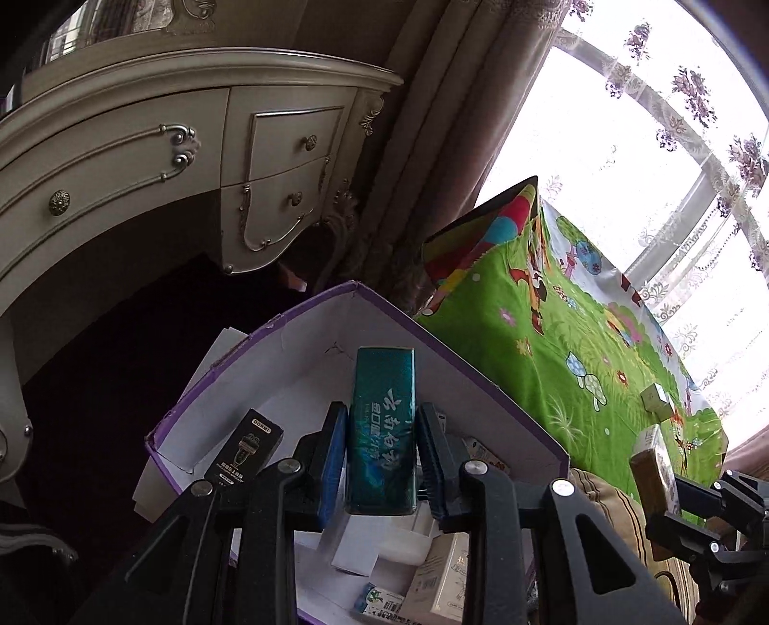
Query: i wonder if the teal box at column 382, row 428 is wider than 4 centimeters
1: No 2: Yes
Result: 1: No
Query: Tell me which of the purple-rimmed cardboard box at column 308, row 308 and the teal box at column 382, row 428 sits nearer to the lens.
1: the purple-rimmed cardboard box 2: the teal box
Result: 2: the teal box
